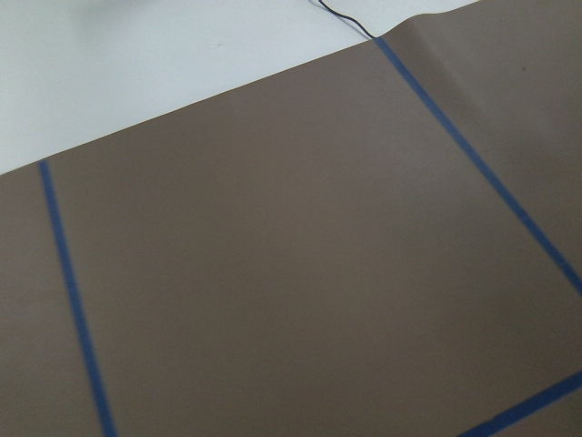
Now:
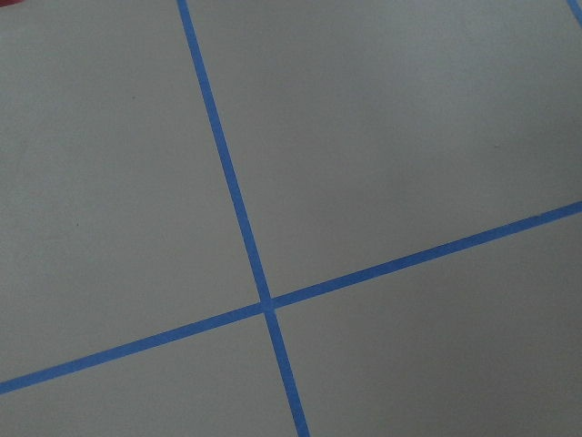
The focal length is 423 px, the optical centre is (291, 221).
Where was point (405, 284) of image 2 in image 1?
out of view
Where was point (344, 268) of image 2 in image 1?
out of view
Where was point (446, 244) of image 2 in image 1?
out of view
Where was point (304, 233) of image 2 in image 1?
out of view
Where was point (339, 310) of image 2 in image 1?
out of view
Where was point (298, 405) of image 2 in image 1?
out of view
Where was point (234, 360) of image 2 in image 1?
out of view
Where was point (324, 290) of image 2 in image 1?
out of view
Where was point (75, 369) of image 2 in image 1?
out of view
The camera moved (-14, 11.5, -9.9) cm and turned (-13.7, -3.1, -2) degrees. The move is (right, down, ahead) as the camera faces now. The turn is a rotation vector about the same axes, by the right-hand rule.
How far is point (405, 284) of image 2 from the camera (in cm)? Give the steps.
Same point in image 1: out of view, so can't triangulate
Estimated depth ≈ 40.1 cm
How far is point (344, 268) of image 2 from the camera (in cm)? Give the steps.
Same point in image 1: out of view, so can't triangulate
Estimated depth ≈ 40.5 cm
